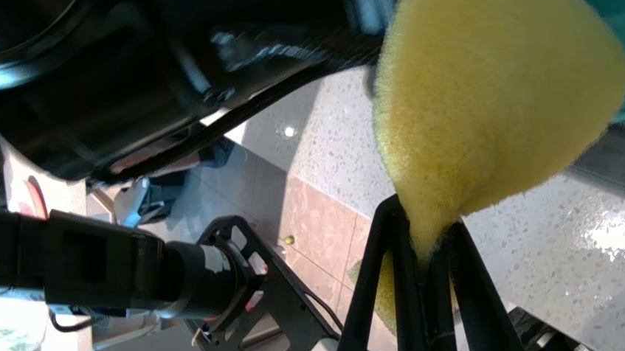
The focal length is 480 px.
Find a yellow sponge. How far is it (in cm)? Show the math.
Pixel: (508, 72)
Endpoints: (377, 142), (584, 1)
Span in the image = √((584 − 377)² + (142 − 1)²) = 250 px
Real span ≈ 5.7 cm
Distance from the camera = focal length × real span / span in the image = 480 × 5.7 / 250 = 10.9 cm
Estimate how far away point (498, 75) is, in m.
0.102
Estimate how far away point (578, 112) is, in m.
0.111
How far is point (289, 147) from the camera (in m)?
0.488
